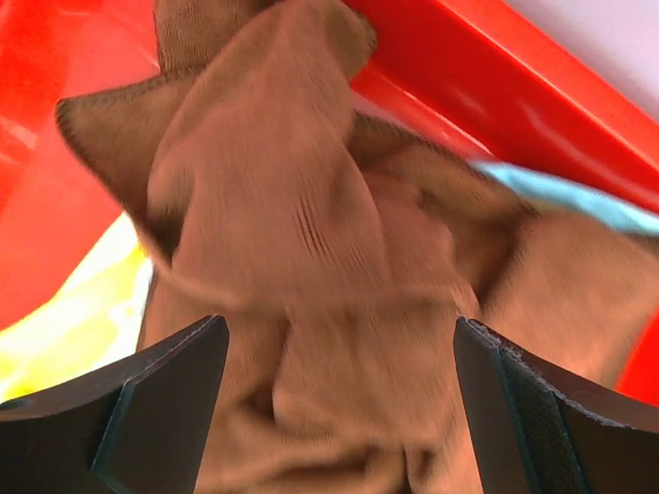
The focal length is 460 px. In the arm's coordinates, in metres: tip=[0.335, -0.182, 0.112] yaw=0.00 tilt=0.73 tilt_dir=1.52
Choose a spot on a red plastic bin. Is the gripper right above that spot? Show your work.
Red plastic bin: at (462, 68)
Going straight down, the gripper lands at: (335, 314)
Offset right in the picture ≈ 0.049 m
Offset up in the picture ≈ 0.095 m
Picture right, in the arm's axes = (cos(yaw), sin(yaw)) = (cos(0.00), sin(0.00)) = (1.000, 0.000)
Picture up, in the arm's axes = (-sin(yaw), cos(yaw)) = (0.000, 1.000)
Move = offset right × picture right + offset up × picture up = 0.049 × (1.000, 0.000) + 0.095 × (0.000, 1.000) = (0.049, 0.095) m
Target = tip + move = (0.335, -0.182) + (0.049, 0.095) = (0.384, -0.087) m
Length of the move = √(0.049² + 0.095²) = 0.107 m
Lined up (within 0.02 m)? 0.107 ≥ 0.02, so no
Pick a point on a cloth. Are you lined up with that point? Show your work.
Cloth: at (291, 215)
Going straight down, the gripper lands at: (335, 314)
Offset right in the picture ≈ -0.016 m
Offset up in the picture ≈ 0.038 m
Picture right, in the arm's axes = (cos(yaw), sin(yaw)) = (cos(0.00), sin(0.00)) = (1.000, 0.000)
Picture up, in the arm's axes = (-sin(yaw), cos(yaw)) = (0.000, 1.000)
Move = offset right × picture right + offset up × picture up = -0.016 × (1.000, 0.000) + 0.038 × (0.000, 1.000) = (-0.016, 0.038) m
Target = tip + move = (0.335, -0.182) + (-0.016, 0.038) = (0.319, -0.144) m
Length of the move = √((-0.016)² + 0.038²) = 0.041 m
Lined up (within 0.02 m)? 0.041 ≥ 0.02, so no
